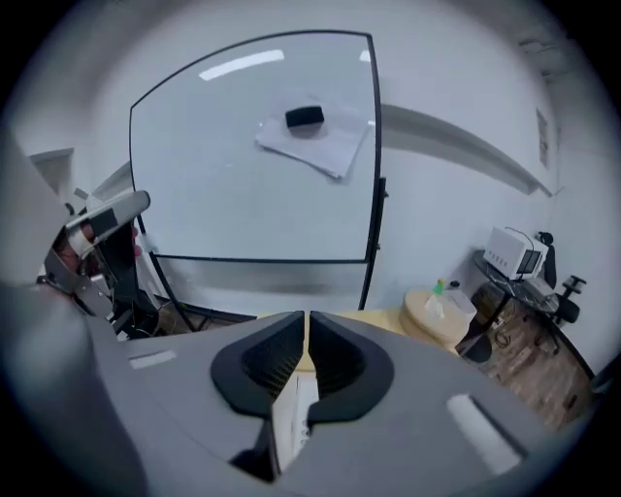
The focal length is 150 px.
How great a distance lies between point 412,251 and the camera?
33.69 inches

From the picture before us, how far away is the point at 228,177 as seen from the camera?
1.503 ft

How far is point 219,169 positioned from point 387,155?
796 mm

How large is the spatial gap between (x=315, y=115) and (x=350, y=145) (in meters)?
0.137

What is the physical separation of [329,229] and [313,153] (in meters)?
0.260

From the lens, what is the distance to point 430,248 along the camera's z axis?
2.746 ft

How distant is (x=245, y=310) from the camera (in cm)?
114.6

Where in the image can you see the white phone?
[292, 417]

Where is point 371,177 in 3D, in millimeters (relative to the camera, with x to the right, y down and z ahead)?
(200, -225, 436)

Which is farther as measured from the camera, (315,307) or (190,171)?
(315,307)

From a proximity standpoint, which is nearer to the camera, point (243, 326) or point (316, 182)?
point (243, 326)

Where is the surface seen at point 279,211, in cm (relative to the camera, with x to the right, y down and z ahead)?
(-10.7, -12.2, 50.4)

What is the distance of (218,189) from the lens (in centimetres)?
47.8

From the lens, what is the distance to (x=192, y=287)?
110.8 cm

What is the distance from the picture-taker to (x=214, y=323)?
1.135 m

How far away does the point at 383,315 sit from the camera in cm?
44.2

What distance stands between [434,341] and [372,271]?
34.9 centimetres

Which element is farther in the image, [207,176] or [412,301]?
[207,176]
